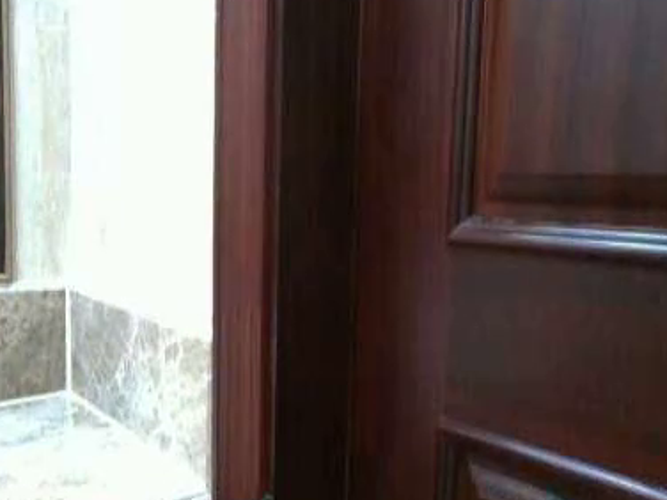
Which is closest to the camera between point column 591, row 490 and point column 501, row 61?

Point column 591, row 490, I think.

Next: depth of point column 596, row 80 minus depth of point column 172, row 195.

Roughly -25 cm.

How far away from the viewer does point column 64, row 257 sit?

The camera is 84 cm from point column 64, row 257.

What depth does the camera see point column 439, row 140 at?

About 51 cm.

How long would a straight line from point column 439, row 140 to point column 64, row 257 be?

That's roughly 57 cm.

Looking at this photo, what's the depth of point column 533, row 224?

It's 45 cm away.

